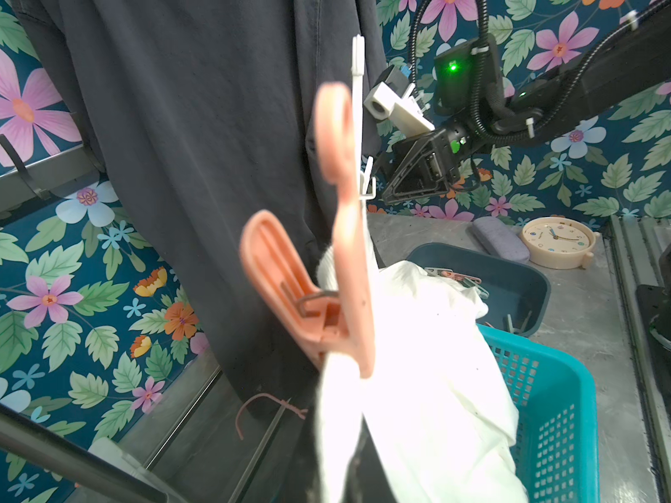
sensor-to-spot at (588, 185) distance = 64cm.
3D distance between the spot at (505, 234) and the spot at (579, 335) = 24cm.
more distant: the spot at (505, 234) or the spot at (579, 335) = The spot at (505, 234).
